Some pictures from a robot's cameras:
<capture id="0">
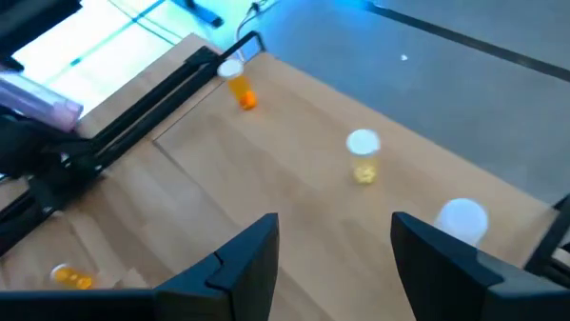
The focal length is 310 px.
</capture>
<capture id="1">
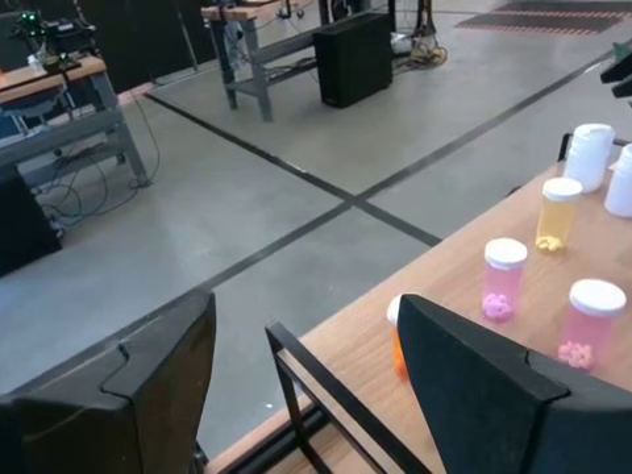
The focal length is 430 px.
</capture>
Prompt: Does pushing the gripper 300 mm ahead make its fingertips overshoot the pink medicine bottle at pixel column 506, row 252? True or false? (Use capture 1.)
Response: true

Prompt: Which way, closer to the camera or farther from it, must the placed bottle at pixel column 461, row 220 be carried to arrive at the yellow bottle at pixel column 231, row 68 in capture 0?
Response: farther

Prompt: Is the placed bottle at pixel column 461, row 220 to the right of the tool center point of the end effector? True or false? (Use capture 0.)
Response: true

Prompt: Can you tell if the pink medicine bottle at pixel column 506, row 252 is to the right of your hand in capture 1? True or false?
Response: true

